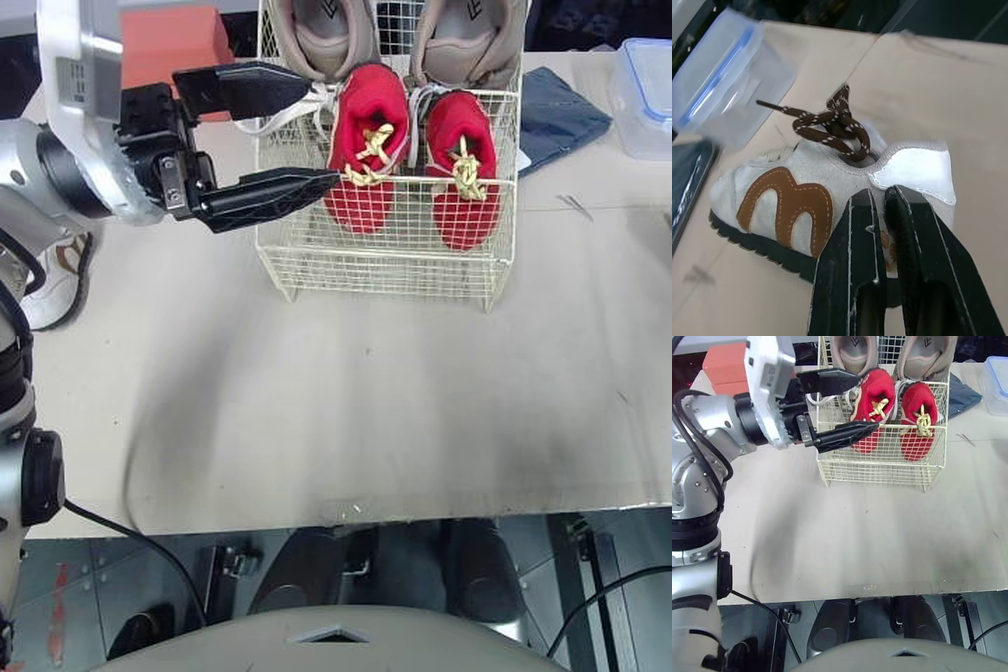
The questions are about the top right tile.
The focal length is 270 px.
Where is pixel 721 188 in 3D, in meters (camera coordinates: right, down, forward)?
(-0.071, 0.013, 0.167)

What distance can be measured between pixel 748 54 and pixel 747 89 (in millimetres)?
35

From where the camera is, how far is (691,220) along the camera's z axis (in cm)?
31.8

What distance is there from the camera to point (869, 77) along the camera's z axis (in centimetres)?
23.5

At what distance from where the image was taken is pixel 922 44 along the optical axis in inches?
8.47

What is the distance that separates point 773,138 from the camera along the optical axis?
28.5cm

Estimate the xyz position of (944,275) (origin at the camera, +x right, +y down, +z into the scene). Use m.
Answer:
(0.023, 0.024, 0.059)

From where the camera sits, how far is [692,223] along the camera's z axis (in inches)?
12.30

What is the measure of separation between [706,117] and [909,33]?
20.7 centimetres

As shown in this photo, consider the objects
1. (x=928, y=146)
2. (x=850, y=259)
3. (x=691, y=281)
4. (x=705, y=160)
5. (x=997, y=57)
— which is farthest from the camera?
(x=705, y=160)

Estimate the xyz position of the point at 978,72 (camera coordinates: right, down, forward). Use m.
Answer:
(0.092, -0.063, 0.174)

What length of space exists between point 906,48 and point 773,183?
0.537ft

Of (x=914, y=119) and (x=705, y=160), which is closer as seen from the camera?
(x=914, y=119)

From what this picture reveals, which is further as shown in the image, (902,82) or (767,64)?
(767,64)

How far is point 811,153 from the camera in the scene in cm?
13.0

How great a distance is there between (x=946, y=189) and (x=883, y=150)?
3.3cm

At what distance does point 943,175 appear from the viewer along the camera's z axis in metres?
0.11

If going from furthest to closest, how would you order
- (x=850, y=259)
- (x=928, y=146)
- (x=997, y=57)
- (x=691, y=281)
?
(x=691, y=281)
(x=997, y=57)
(x=928, y=146)
(x=850, y=259)

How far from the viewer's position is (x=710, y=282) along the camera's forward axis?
0.761ft

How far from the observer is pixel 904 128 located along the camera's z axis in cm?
18.9

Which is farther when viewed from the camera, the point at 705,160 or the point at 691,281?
the point at 705,160

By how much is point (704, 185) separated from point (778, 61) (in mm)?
175

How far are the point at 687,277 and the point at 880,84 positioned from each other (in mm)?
249
